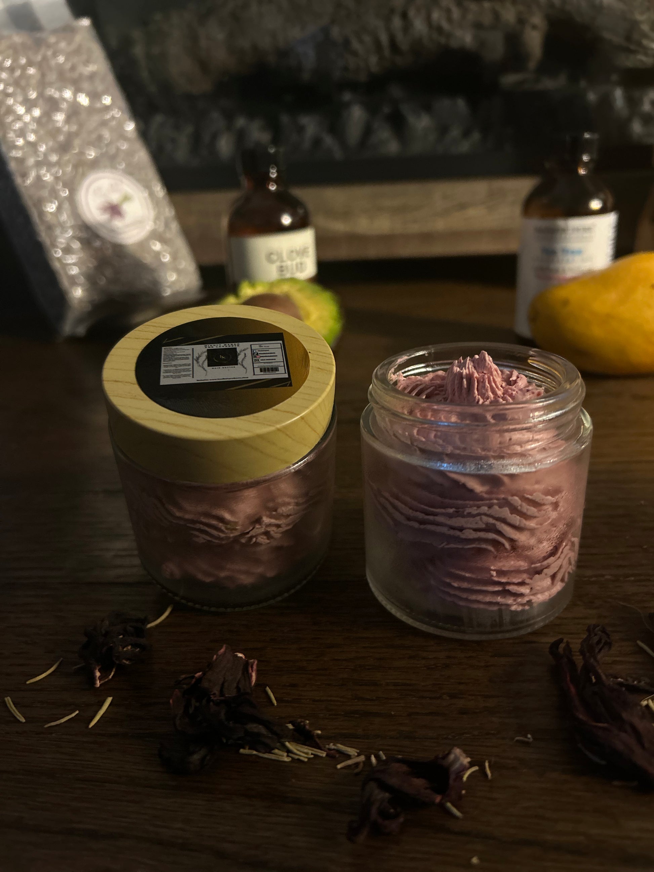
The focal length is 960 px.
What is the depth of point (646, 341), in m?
0.412
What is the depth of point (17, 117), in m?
0.485
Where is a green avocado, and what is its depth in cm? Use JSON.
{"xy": [303, 299], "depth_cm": 48.8}
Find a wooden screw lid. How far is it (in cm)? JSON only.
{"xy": [219, 392], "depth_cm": 27.1}
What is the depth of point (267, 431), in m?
0.260
